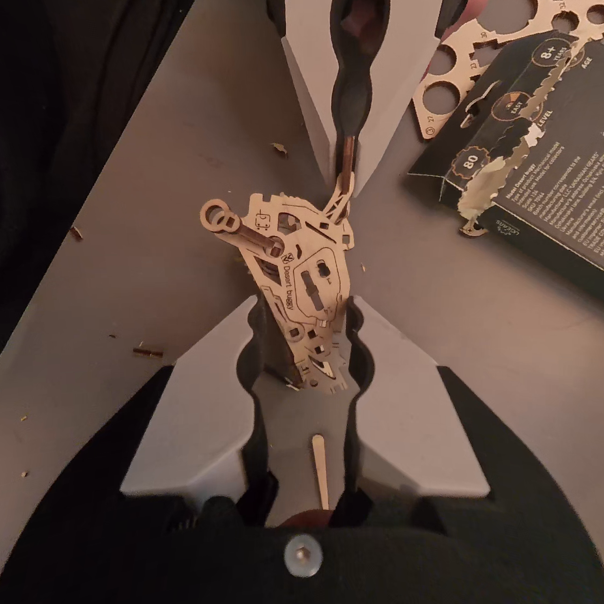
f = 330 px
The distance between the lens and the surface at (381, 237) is 198 mm.
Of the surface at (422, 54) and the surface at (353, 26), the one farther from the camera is the surface at (353, 26).
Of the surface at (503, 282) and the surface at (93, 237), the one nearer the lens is the surface at (503, 282).
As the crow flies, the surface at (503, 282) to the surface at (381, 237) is 73 mm.
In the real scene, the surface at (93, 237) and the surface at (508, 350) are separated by 267 mm, point to point.
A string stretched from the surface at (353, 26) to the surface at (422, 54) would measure 76 mm.
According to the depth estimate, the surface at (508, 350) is 177 mm from the camera.
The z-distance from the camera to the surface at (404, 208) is 199 mm.
